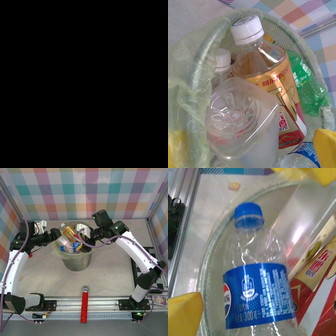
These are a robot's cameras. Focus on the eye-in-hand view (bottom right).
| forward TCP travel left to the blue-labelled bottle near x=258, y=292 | 14 mm |
